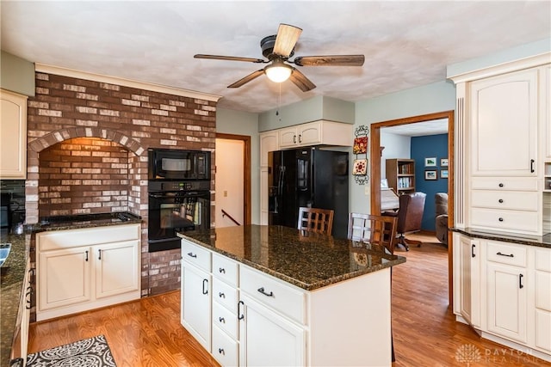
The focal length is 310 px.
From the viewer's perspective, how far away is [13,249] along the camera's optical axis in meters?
2.24

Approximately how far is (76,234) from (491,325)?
150 inches

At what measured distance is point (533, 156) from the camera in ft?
8.25

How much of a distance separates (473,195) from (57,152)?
4.27 m

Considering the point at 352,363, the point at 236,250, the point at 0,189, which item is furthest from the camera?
the point at 0,189

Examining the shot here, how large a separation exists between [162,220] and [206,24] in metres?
2.29

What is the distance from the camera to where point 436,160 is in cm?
770

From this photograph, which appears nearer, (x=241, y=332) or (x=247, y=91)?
(x=241, y=332)

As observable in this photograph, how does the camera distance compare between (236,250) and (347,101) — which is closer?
(236,250)

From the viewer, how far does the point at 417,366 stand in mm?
2246

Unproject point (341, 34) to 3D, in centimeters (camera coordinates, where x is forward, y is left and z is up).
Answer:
(230, -49, 110)

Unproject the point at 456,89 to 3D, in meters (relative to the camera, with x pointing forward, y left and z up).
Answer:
(2.98, -1.73, 0.90)

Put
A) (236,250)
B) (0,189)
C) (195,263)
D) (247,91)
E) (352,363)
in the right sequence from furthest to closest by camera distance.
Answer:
(247,91) → (0,189) → (195,263) → (236,250) → (352,363)

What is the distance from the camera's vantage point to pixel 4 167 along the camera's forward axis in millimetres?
2729

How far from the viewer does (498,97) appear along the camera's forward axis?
2.69m

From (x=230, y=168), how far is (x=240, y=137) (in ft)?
2.75

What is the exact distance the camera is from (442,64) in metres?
2.90

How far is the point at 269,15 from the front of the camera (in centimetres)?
203

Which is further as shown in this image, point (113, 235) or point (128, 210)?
point (128, 210)

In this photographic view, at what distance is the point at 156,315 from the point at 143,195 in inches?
50.8

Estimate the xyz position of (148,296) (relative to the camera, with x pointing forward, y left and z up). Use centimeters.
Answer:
(356, 145, -130)

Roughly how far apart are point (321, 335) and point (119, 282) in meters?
2.64

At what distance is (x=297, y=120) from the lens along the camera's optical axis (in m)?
4.39
